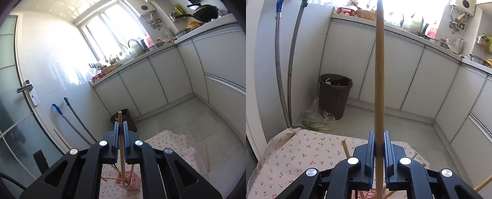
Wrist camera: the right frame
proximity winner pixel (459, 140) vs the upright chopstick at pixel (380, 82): the upright chopstick at pixel (380, 82)
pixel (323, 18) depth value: 78.7 cm
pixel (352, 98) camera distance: 121.0 cm
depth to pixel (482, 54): 110.4 cm
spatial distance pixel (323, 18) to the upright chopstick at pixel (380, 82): 95.7 cm
